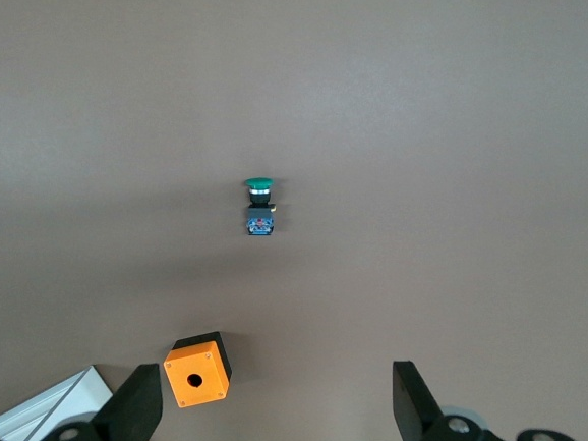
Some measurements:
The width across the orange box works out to 3.3 inches.
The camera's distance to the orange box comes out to 22.2 inches.
